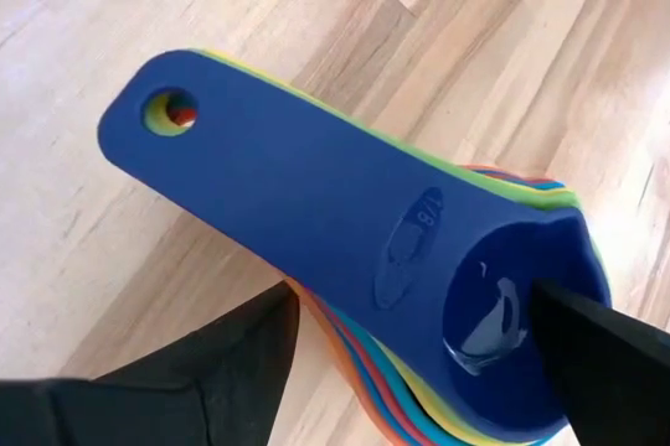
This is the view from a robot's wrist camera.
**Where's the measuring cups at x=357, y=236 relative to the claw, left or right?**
left

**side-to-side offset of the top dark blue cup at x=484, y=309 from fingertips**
0.6 in to the right

